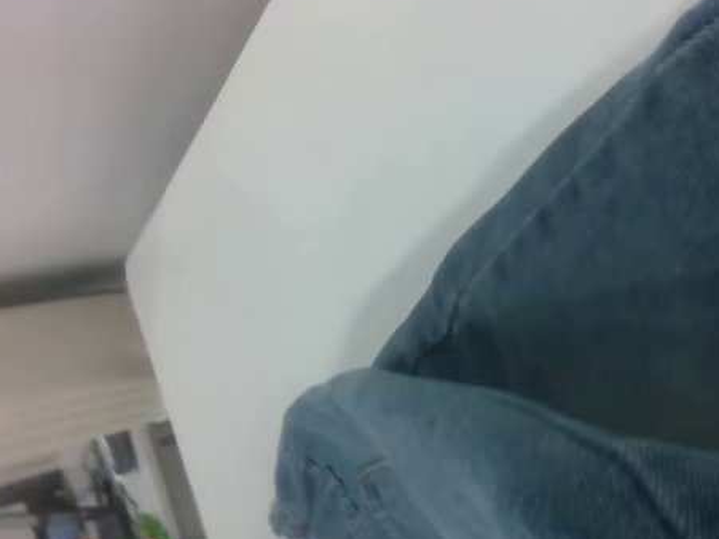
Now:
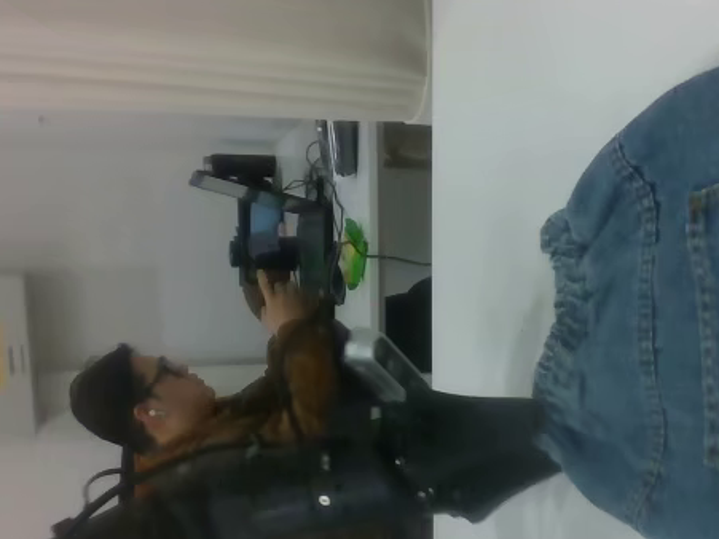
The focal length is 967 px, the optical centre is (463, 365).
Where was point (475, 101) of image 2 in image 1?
[199, 399]
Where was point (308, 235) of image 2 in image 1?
[110, 538]
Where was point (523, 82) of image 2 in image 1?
[230, 377]
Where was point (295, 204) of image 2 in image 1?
[89, 513]
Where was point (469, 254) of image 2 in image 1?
[237, 538]
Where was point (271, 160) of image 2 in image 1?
[56, 473]
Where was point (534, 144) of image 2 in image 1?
[255, 430]
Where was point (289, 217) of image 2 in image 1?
[89, 525]
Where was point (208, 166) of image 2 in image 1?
out of view
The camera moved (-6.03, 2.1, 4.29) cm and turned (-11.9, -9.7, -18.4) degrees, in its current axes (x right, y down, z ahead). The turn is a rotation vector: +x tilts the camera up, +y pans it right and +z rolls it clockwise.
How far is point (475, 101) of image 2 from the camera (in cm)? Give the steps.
In image 1: (199, 399)
Lens distortion: small
Corrected for the turn = (199, 399) rotated by (11.9, 9.7, 18.4) degrees = (397, 142)
Parallax in x = 397 - 475 = -78 px
Pixels from centre = 397 - 463 = -66 px
Depth = (focal length × move right - pixels from centre × move ahead) / parallax = (967 × (-6.03) - (-66) × 4.29) / (-78) = (-5831.01 - (-283.14)) / (-78) = -5547.87 / (-78) = 71.1 cm
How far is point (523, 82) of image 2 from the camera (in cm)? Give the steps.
In image 1: (230, 377)
Lens distortion: small
Corrected for the turn = (230, 377) rotated by (11.9, 9.7, 18.4) degrees = (432, 130)
Parallax in x = 432 - 523 = -91 px
Pixels from centre = 432 - 463 = -31 px
Depth = (focal length × move right - pixels from centre × move ahead) / parallax = (967 × (-6.03) - (-31) × 4.29) / (-91) = (-5831.01 - (-132.99)) / (-91) = -5698.02 / (-91) = 62.6 cm
